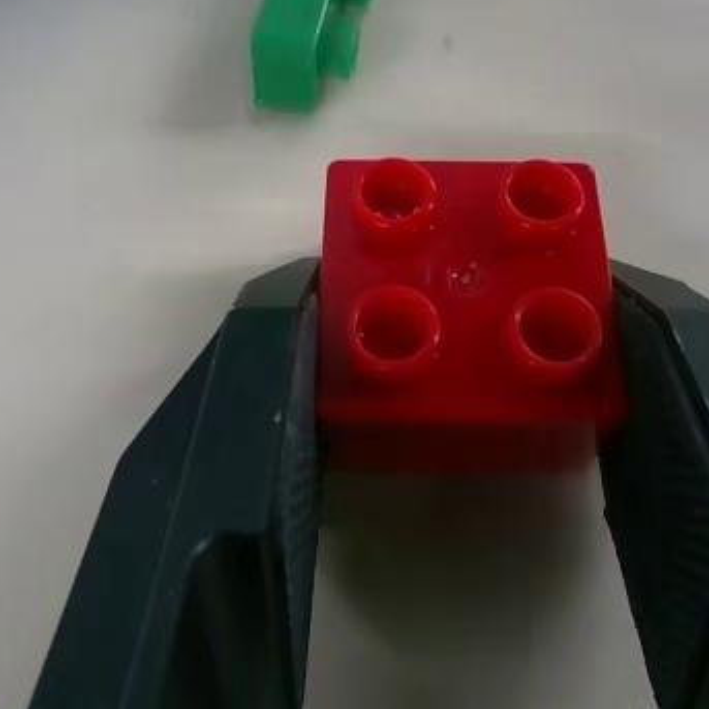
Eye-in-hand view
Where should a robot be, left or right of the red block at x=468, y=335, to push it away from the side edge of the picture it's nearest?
right
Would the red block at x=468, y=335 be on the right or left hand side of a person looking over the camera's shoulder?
right
